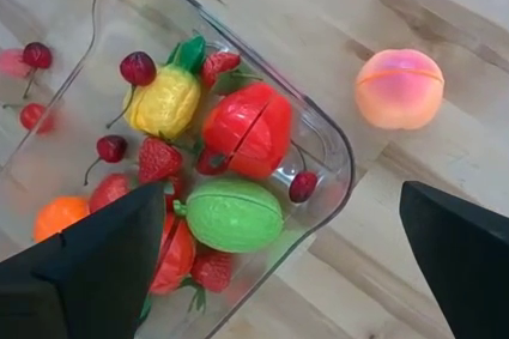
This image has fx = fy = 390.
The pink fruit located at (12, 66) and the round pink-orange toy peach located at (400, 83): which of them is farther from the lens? The pink fruit
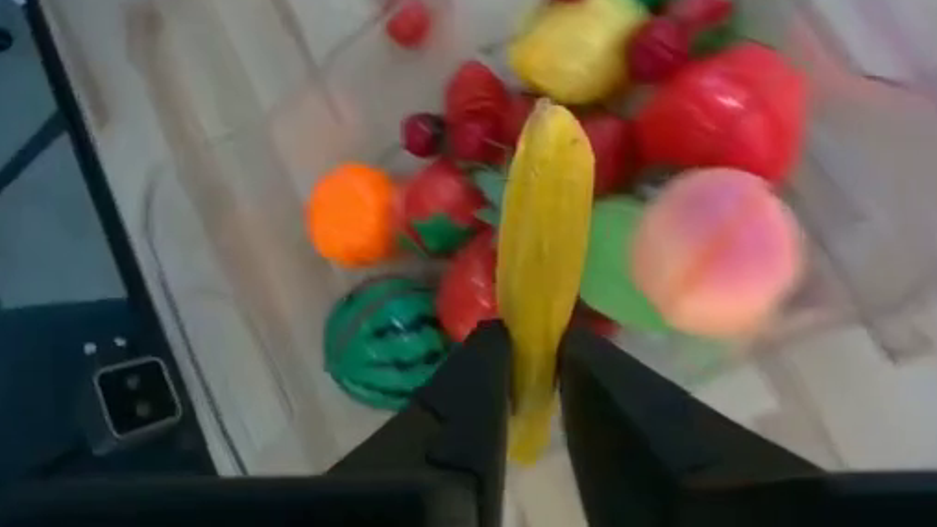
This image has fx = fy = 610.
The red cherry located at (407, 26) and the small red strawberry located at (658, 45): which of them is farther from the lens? The red cherry
